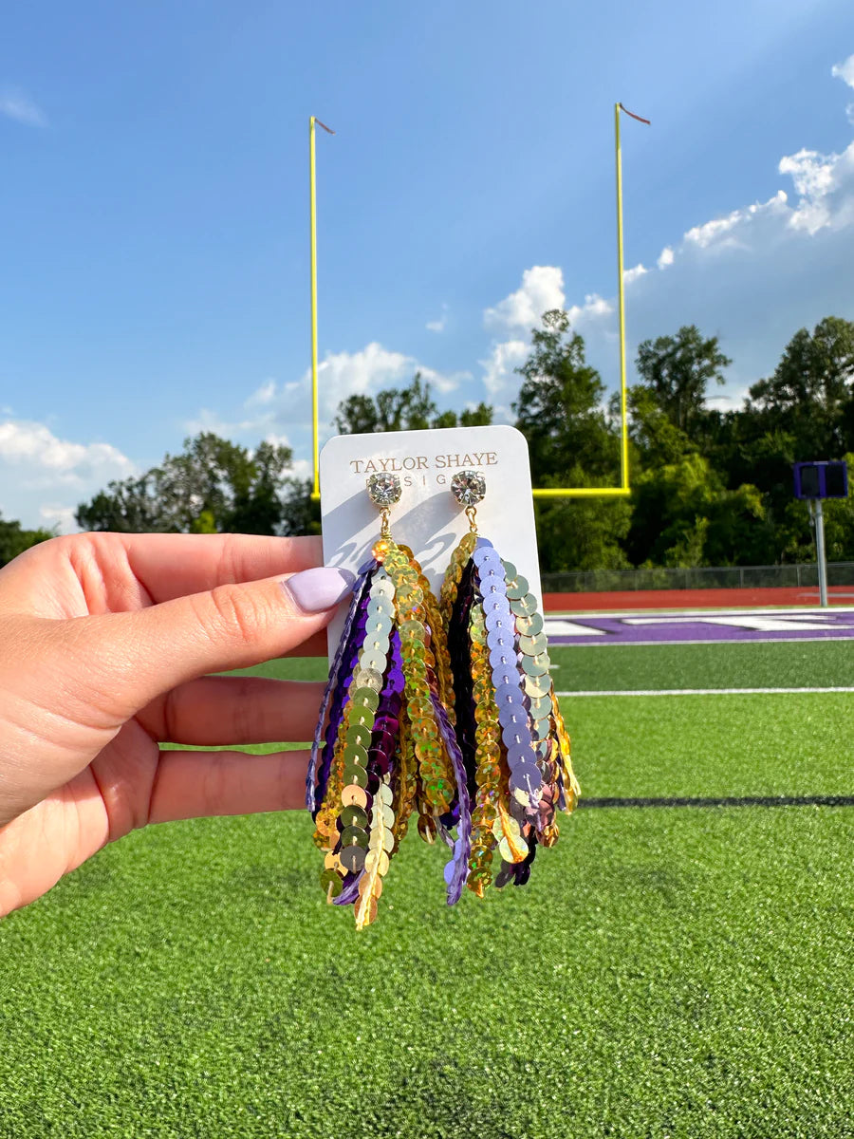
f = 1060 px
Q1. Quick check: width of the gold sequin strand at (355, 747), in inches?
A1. 0.3 inches

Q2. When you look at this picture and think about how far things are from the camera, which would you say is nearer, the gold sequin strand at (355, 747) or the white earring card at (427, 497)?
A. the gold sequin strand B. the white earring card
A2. A

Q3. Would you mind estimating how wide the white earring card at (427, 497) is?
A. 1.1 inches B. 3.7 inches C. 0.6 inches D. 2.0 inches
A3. D

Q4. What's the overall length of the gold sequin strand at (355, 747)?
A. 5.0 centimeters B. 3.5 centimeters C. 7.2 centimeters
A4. C

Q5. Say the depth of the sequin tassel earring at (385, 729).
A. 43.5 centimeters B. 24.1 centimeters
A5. B

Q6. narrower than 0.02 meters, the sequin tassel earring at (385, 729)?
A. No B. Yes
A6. A

